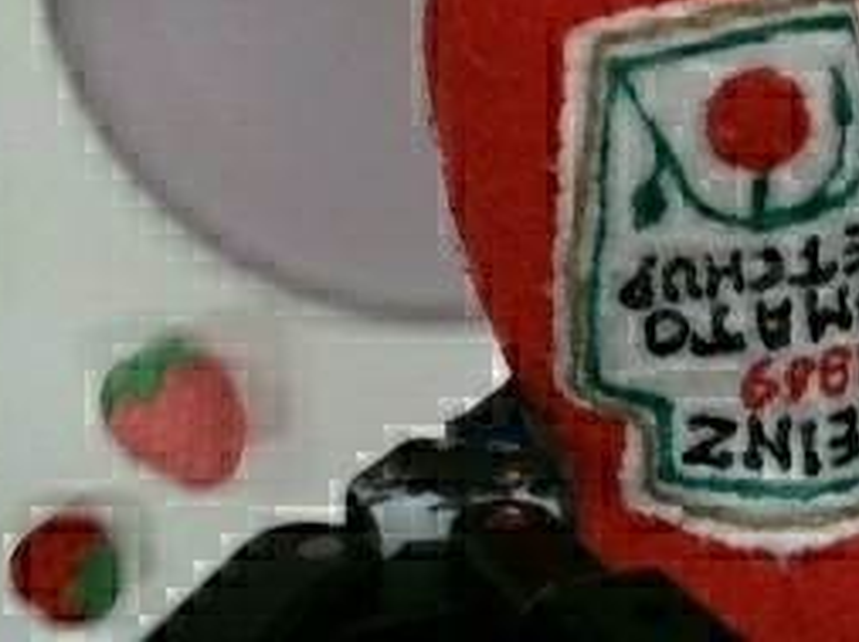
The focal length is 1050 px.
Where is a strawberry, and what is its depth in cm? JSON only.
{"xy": [174, 412], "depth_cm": 36.5}
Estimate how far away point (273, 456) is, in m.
0.374
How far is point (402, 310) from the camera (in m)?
0.363
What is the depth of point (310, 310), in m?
0.368
